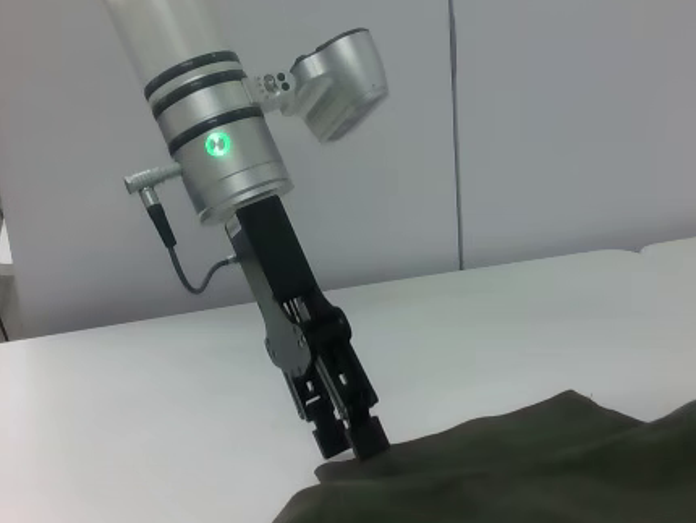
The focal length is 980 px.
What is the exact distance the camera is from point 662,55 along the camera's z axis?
0.910 meters

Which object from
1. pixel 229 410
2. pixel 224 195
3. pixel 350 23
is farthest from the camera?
pixel 350 23

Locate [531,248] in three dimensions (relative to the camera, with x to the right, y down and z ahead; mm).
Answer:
(177, -13, 947)

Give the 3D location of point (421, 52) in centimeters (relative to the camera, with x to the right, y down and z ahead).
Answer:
(6.5, -18.5, 86.2)

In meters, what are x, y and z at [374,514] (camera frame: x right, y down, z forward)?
(0.014, 0.133, 0.525)

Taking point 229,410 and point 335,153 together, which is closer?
point 229,410

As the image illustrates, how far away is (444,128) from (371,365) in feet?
0.864

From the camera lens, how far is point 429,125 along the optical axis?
34.89 inches

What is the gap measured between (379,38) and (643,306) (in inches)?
12.45

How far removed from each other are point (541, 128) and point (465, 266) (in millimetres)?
147

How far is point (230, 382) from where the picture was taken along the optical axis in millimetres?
722

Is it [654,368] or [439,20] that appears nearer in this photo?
[654,368]

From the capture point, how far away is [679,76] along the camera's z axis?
3.020 ft

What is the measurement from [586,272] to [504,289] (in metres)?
0.082

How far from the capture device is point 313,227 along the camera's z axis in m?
0.897

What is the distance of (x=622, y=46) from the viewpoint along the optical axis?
0.899m

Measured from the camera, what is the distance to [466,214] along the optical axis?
36.33 inches

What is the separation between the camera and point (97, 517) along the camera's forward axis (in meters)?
0.566

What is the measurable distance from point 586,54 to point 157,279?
440mm

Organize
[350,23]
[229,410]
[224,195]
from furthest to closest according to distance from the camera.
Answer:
[350,23] > [229,410] > [224,195]

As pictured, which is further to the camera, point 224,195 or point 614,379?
point 614,379

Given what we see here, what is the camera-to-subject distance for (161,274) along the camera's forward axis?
2.897 ft

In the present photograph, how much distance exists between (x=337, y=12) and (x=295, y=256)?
1.194 feet
